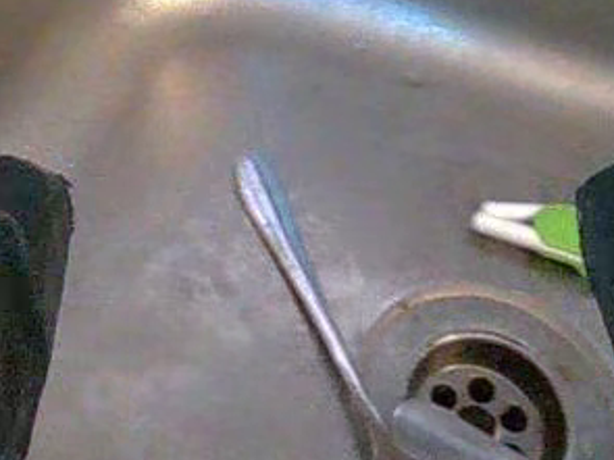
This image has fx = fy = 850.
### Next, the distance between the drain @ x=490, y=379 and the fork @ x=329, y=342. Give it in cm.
Best guess: 5.4 cm.

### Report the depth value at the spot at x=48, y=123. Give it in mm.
It's 285 mm away.

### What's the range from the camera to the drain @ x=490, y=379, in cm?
The depth is 28.1 cm.

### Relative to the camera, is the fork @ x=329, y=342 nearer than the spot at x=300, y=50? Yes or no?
yes

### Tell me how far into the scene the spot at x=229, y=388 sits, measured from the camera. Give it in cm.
Somewhere near 26.2 cm.

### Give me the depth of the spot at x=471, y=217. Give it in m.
0.306 m.

